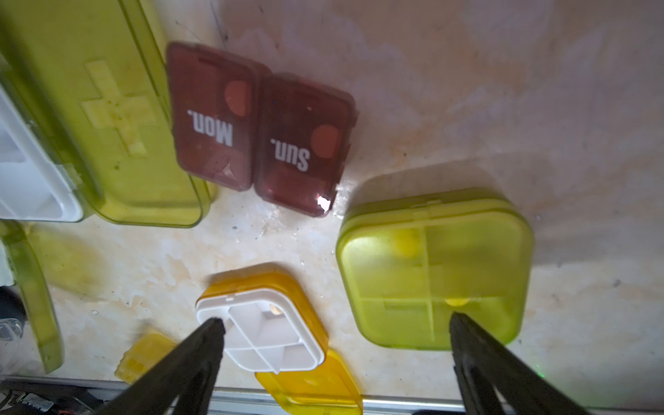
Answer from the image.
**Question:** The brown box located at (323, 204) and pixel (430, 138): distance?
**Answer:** Approximately 46 millimetres.

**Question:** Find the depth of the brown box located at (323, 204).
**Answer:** Approximately 82 millimetres.

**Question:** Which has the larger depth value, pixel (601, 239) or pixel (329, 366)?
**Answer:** Pixel (329, 366).

